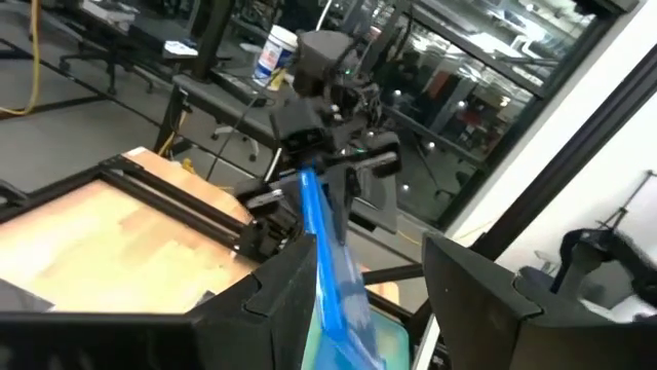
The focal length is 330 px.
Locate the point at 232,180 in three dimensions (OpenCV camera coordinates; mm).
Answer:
(-752, -62, 2520)

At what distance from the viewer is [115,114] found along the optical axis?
2.468 metres

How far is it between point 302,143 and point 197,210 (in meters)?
0.479

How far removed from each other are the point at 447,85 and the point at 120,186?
3417 millimetres

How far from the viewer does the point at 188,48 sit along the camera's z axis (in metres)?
1.924

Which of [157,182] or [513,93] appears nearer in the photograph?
[157,182]

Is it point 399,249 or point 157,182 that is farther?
point 399,249

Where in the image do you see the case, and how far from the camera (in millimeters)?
(326, 247), 250 millimeters

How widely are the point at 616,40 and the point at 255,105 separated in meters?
3.184

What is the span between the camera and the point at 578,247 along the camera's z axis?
666 mm

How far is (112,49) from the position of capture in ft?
9.548

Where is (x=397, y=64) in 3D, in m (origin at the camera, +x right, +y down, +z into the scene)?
(0.696, -1.308, 3.488)

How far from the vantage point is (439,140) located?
360.9 cm

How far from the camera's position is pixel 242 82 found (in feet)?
3.583

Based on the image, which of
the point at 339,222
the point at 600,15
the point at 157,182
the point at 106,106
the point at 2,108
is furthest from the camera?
the point at 600,15

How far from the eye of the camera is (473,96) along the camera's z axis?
3446 millimetres

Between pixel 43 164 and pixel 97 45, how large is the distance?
183.1cm

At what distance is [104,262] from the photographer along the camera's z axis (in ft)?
1.722
